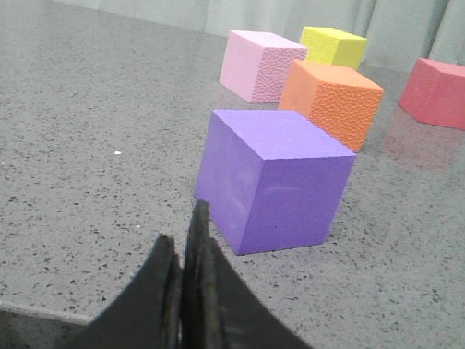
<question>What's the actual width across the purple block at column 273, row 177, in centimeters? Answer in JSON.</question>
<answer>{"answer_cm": 8.2}</answer>
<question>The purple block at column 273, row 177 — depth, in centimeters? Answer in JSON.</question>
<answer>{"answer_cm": 22.4}</answer>
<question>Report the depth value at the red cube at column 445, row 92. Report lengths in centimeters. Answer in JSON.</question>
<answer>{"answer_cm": 50.2}</answer>
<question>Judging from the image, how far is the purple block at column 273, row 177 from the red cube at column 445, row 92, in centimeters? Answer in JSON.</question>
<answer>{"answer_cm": 37.7}</answer>
